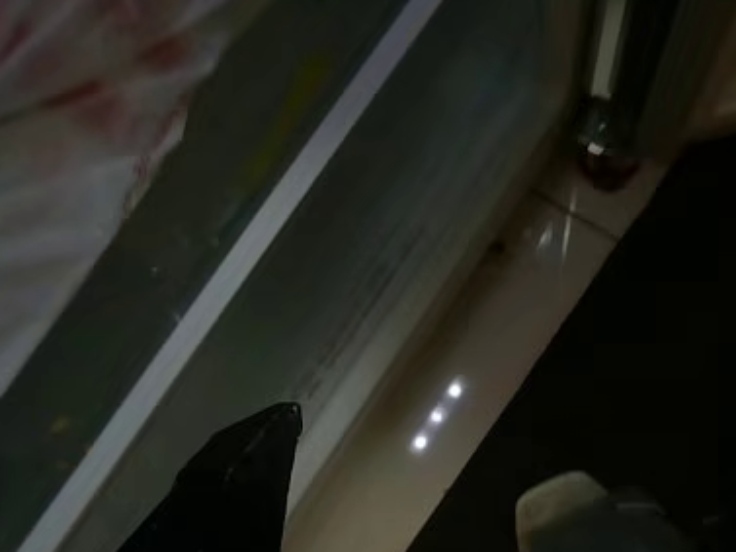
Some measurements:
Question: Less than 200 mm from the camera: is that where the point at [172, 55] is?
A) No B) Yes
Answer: A

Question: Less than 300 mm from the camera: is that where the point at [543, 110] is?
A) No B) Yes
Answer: A

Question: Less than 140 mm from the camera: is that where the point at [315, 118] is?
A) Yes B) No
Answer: B

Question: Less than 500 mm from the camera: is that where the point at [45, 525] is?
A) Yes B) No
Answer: A

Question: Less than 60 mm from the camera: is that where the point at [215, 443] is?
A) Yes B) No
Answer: B

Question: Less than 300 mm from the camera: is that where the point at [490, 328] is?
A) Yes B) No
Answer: B

